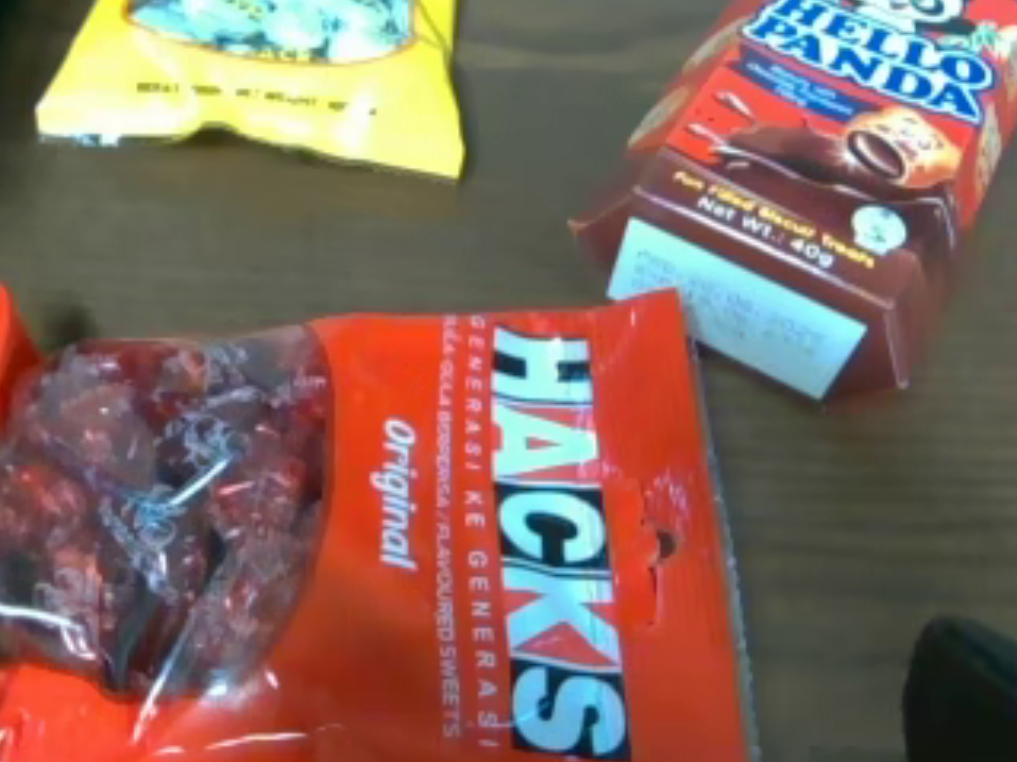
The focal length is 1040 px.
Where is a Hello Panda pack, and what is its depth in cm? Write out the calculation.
Position in the image: (824, 135)
Edge pixels: (684, 69), (983, 205)
Size in the image = sqrt((983 - 684)^2 + (205 - 69)^2) = 328 px
Physical size: about 7.5 cm
Depth = focal length * physical size / size in the image = 1040 * 7.5 / 328 = 23.8 cm
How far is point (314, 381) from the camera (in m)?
0.200
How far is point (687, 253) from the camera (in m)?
0.223
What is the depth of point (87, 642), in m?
0.174
